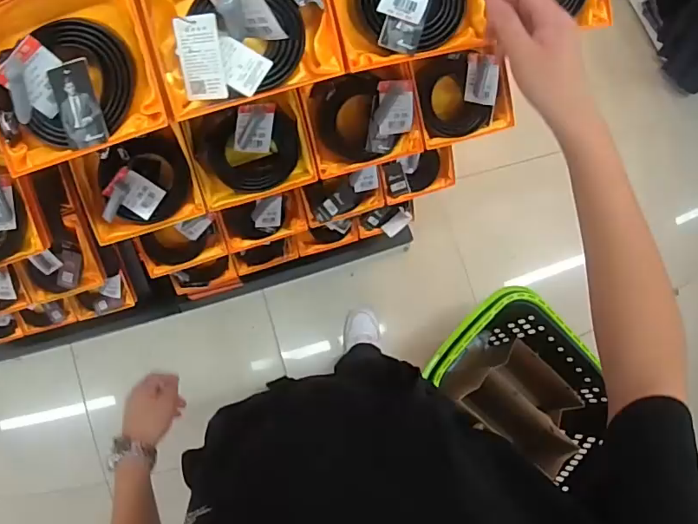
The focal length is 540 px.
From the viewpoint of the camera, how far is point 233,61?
412mm

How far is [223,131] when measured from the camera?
664 millimetres

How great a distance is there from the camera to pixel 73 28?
36.6cm

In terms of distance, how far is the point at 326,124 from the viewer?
2.261 feet

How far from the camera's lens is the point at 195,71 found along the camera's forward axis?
1.344 feet

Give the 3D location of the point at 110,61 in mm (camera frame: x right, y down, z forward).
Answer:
(-193, -164, 386)

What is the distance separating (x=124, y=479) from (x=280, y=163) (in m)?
0.443

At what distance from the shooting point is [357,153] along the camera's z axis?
707 mm

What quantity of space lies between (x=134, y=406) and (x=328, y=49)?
474mm

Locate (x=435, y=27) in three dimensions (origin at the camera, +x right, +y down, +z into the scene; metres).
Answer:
(0.083, -0.209, 0.448)

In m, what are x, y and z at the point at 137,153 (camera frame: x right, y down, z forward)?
(-0.274, -0.141, 0.648)

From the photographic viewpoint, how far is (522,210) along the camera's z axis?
173.2cm

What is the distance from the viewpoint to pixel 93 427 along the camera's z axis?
4.633ft

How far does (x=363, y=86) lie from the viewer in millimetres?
667
